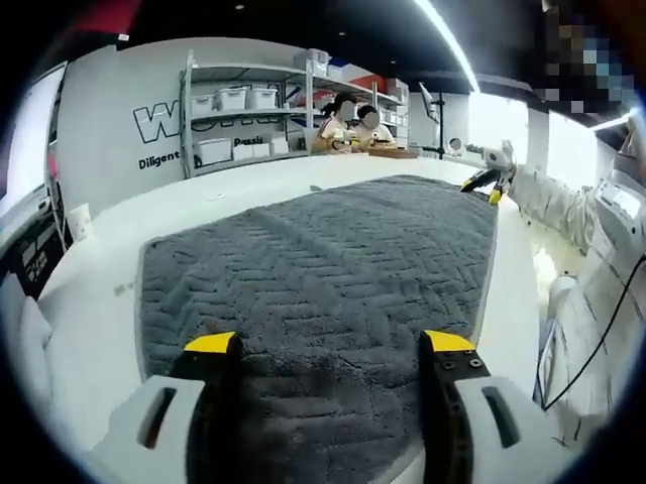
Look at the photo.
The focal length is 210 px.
From the camera's viewpoint, is point <229, 201> closer in than the towel at pixel <333, 272>? Reply YES or NO.
NO

Can you tell me which is farther away, point <409, 159> or point <428, 123>? Answer in a sentence.
Point <428, 123> is deeper.

Distance between the towel at pixel <333, 272> and point <428, 123> please
Answer in a sentence.
I'd say 6.04 metres.

is point <373, 392> further away than 0.18 metres from cam
Reply YES or NO.
NO

For point <460, 114> and point <476, 90>, which is farther from the camera? Answer in a sentence.
The more distant is point <460, 114>.

